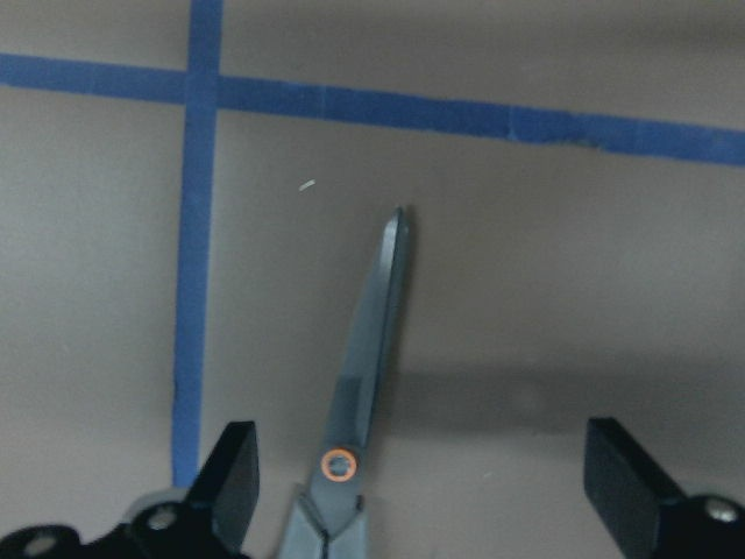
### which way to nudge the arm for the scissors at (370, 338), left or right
Going by the photo, left.

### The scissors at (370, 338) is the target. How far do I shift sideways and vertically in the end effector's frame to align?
Move 14 millimetres left and 39 millimetres up.

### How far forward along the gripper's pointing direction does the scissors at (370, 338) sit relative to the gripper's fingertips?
Looks like 12 millimetres.

